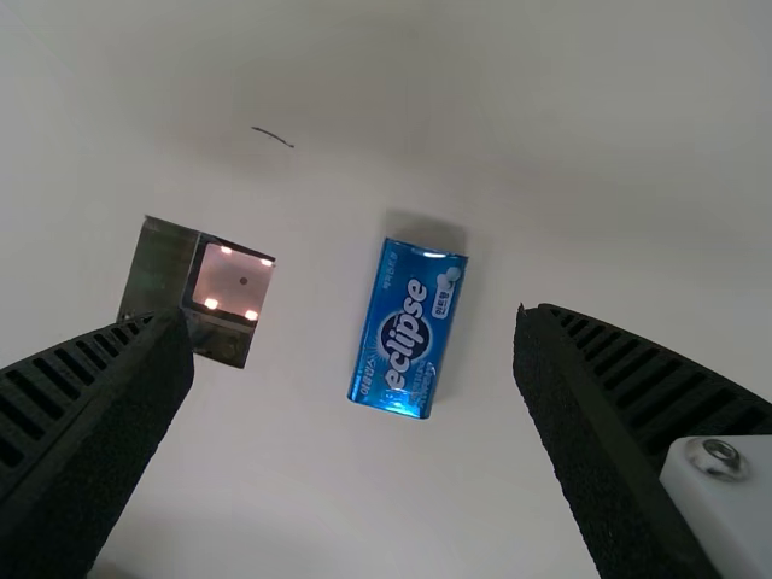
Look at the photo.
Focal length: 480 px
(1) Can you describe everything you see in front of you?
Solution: A small shiny blue packet with white lettering lies on a plain white surface between my two black gripper fingers. To its left is a dark, squarish object with a reflective panel showing a few bright spots of light. There is also a short, thin dark mark on the surface.
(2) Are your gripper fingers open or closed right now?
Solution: Open
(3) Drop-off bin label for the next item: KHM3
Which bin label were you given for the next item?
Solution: KHM3
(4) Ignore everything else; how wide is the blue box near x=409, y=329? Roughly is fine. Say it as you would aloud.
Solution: thirty-six millimetres
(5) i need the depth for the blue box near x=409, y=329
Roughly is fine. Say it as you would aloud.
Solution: two hundred eight millimetres
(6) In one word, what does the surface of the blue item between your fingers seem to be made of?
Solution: Metal
